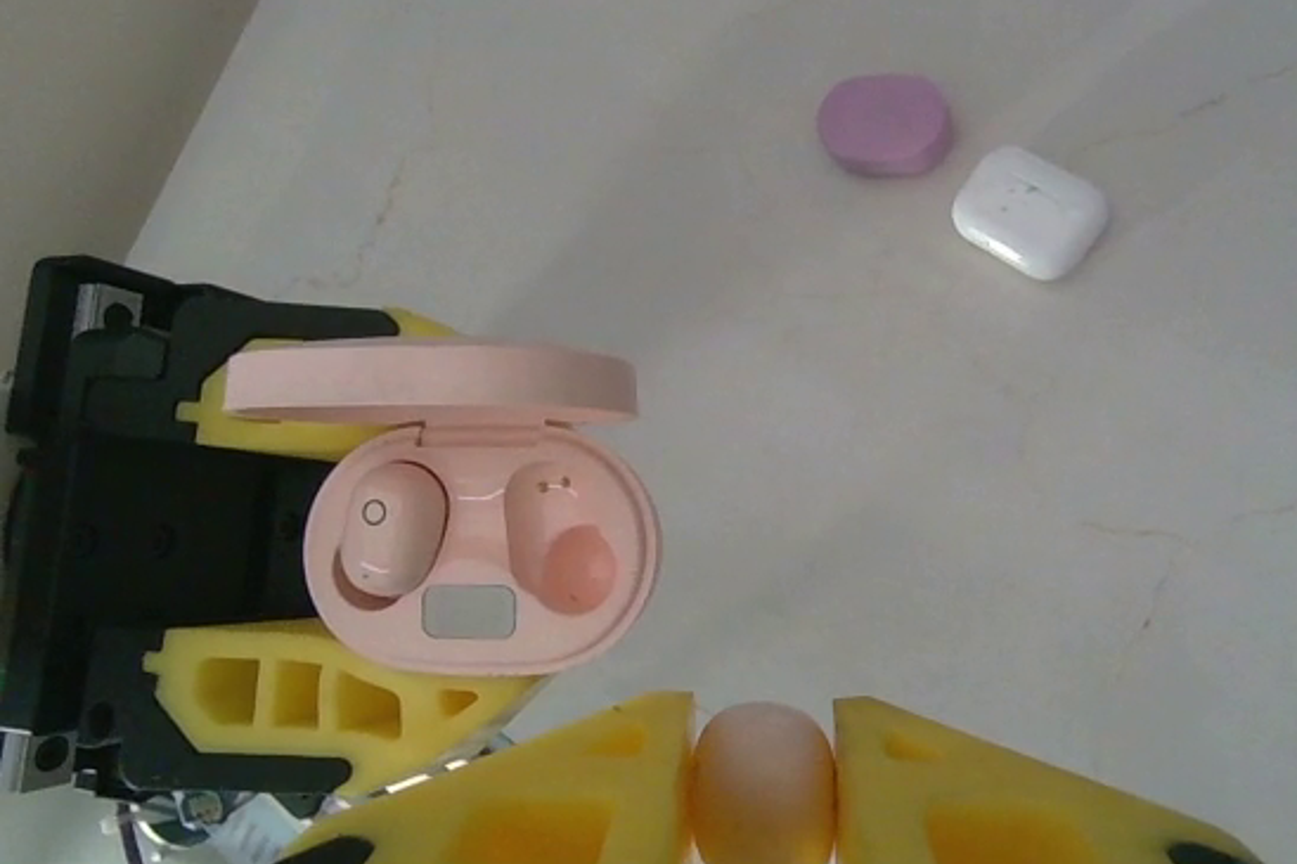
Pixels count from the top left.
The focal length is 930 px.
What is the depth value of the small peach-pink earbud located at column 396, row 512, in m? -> 0.148 m
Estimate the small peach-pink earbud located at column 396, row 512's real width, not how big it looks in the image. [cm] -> 1.6 cm
